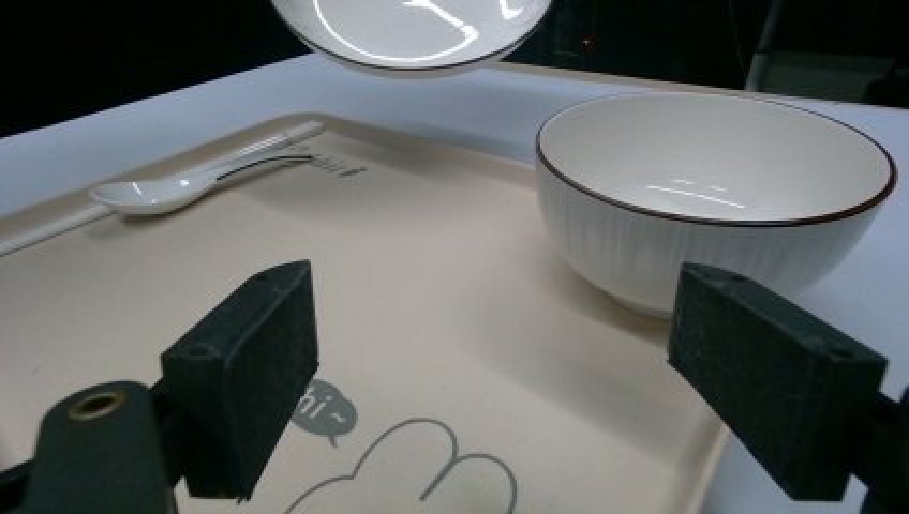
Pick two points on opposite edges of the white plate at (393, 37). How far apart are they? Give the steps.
Real size ≈ 13.7 cm
Opposite edges: (303, 38), (524, 38)
Size in pixels = 524 - 303 = 221 px
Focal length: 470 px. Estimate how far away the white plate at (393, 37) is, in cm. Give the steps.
Depth = focal length * real size / size in pixels = 470 * 13.7 / 221 = 29.1 cm
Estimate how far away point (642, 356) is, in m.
0.173
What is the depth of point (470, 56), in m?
0.295
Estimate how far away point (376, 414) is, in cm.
16.1
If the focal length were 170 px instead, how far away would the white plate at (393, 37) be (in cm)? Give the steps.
Depth = focal length * real size / size in pixels = 170 * 13.7 / 221 = 10.5 cm
